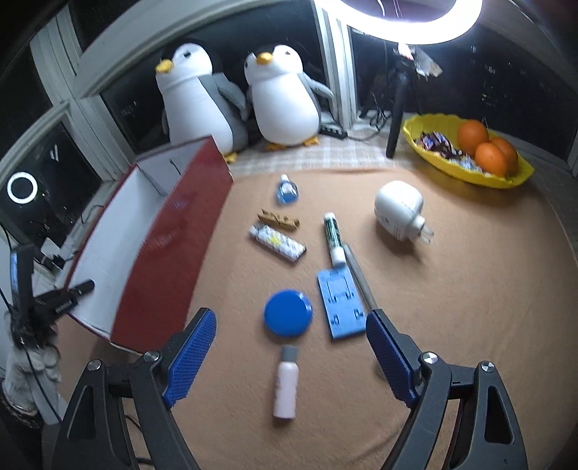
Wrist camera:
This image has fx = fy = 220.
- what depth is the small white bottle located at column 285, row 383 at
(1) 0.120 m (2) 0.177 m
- 2
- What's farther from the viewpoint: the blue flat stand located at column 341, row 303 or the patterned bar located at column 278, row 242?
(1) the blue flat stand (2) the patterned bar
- 2
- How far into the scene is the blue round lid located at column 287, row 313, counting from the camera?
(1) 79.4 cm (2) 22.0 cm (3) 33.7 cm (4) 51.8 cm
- 2
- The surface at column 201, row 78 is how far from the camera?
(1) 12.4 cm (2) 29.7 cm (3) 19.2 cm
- 2
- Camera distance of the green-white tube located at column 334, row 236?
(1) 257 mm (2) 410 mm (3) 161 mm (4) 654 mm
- 1
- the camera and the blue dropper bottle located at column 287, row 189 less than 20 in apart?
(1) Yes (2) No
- 1
